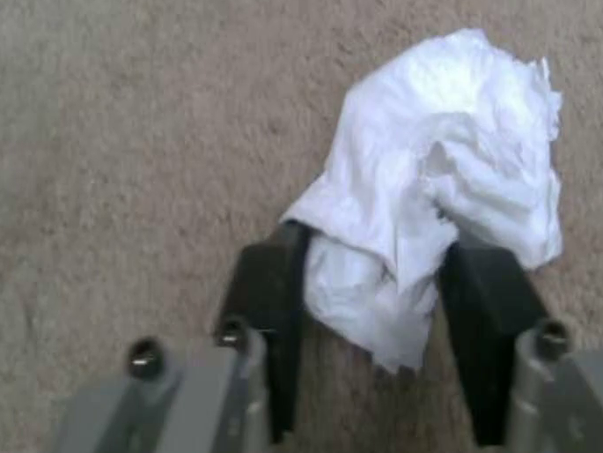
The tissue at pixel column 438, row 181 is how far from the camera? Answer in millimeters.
116 millimetres
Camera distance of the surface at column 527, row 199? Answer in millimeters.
117 millimetres
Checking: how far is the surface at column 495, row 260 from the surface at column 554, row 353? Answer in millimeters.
25 millimetres
